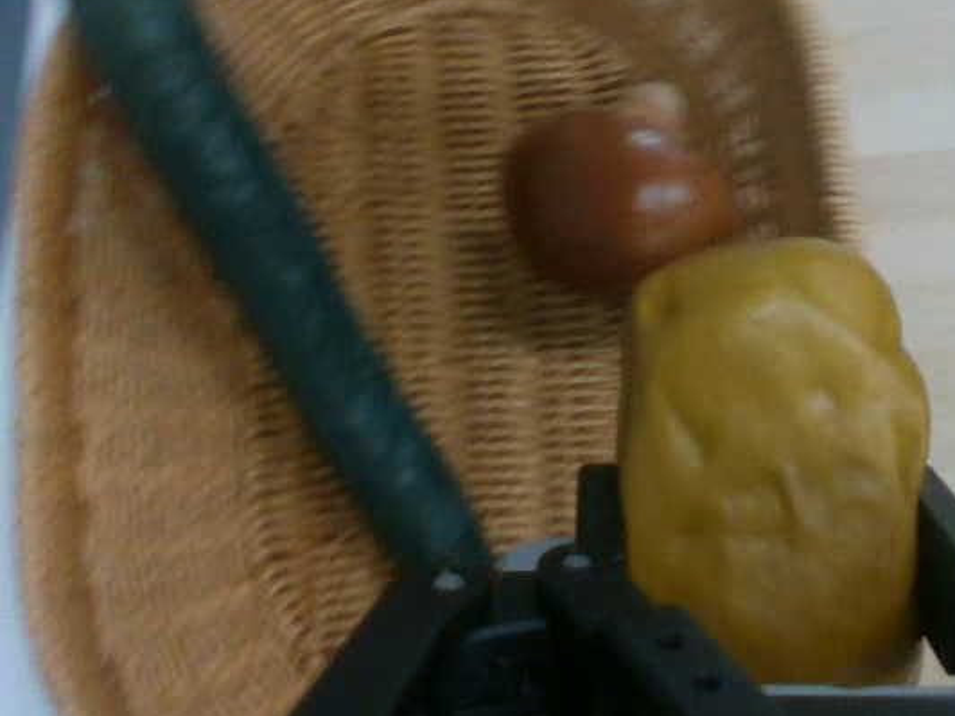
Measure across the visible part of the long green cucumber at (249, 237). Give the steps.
Actual size ≈ 3.2 cm
Edges: (211, 258), (301, 209)
Size in the image = √((301 - 211)² + (258 - 209)²) = 102 px
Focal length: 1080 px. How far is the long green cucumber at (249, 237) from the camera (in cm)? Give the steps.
Distance = focal length × actual size / size in the image = 1080 × 3.2 / 102 = 33.9 cm
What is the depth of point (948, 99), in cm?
38.8
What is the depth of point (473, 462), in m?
0.39
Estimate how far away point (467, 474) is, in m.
0.38
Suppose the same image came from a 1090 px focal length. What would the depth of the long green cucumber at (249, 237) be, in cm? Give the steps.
Distance = focal length × actual size / size in the image = 1090 × 3.2 / 102 = 34.2 cm
